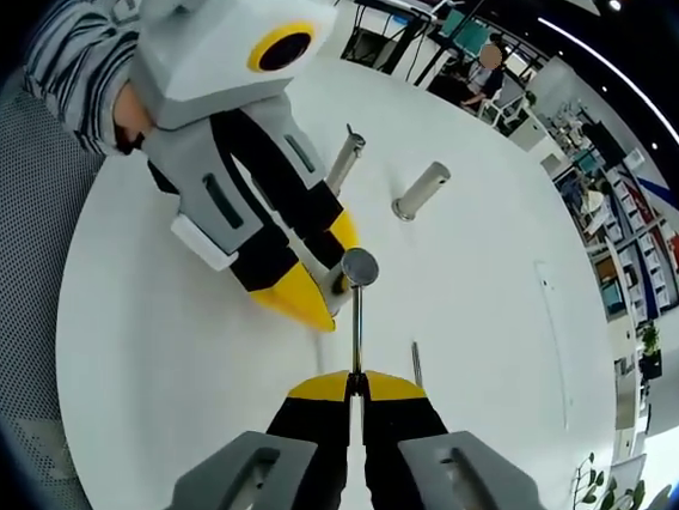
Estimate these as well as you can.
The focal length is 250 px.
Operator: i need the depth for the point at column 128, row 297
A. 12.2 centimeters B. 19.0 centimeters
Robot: A.
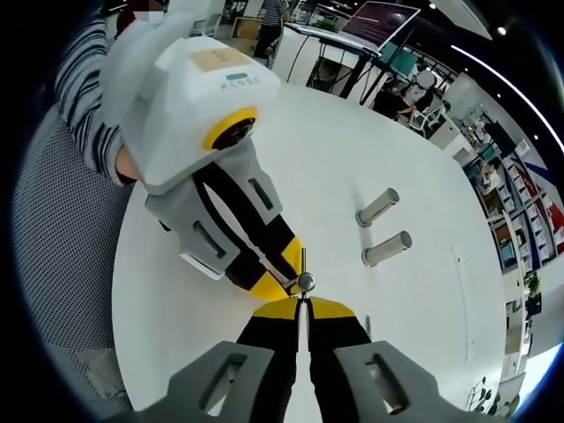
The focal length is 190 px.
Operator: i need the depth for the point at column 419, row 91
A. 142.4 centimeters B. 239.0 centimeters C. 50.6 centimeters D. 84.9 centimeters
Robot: A.
